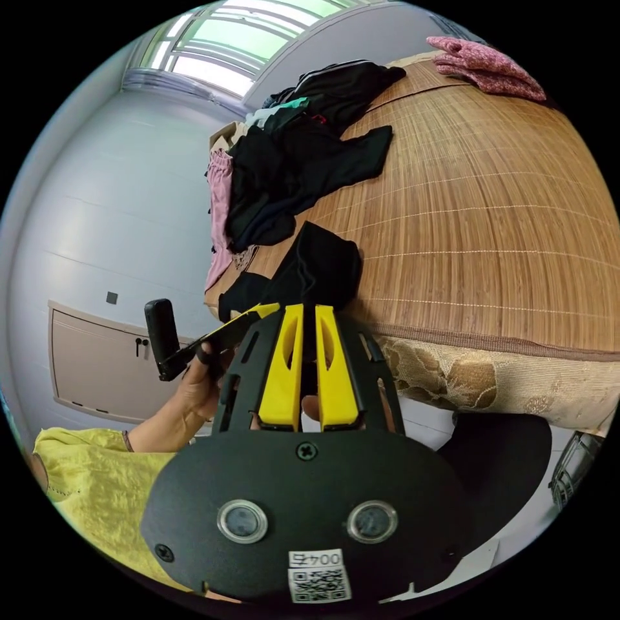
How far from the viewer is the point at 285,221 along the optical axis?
23.02 inches

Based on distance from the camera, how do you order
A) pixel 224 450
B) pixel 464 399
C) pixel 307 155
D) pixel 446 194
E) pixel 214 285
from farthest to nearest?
1. pixel 214 285
2. pixel 307 155
3. pixel 446 194
4. pixel 464 399
5. pixel 224 450

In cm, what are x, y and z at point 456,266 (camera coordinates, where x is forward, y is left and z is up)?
(21.4, -21.9, 7.1)

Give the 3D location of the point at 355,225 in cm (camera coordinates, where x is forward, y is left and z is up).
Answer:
(38.1, -10.1, 20.3)

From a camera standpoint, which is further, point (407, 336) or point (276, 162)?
point (276, 162)

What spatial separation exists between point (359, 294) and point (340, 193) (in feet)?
1.067

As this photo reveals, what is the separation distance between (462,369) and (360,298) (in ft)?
0.681

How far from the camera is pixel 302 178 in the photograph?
52.6 cm

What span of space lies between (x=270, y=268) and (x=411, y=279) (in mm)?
481

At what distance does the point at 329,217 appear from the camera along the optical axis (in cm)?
45.6

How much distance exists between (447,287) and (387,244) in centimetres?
13.9

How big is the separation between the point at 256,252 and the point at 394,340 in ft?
2.289

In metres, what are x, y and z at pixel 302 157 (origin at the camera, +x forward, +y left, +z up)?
(0.495, 0.033, 0.550)

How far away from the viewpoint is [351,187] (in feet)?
1.385

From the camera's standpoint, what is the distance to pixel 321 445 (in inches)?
1.83

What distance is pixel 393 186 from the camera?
1.051 ft

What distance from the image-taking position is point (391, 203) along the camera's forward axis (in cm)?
31.8

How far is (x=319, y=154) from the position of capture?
1.554ft

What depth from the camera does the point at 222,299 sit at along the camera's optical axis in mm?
842

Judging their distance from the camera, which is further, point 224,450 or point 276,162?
point 276,162

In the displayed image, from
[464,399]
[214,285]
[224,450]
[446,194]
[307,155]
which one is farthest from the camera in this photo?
[214,285]

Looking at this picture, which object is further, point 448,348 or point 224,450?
point 448,348

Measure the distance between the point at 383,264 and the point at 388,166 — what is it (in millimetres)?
288
